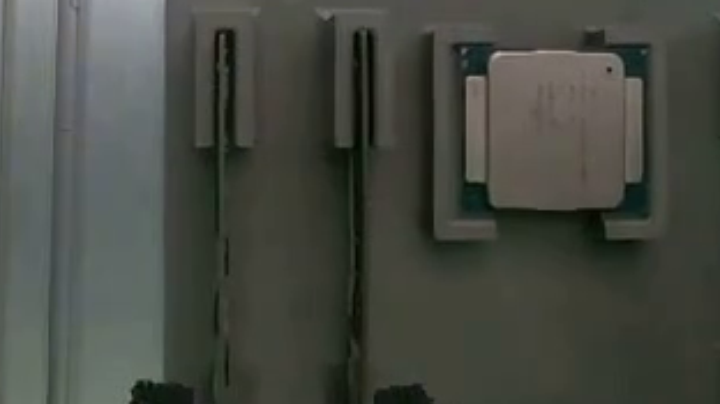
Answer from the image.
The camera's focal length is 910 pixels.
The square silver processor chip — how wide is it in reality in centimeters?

roughly 3.7 cm

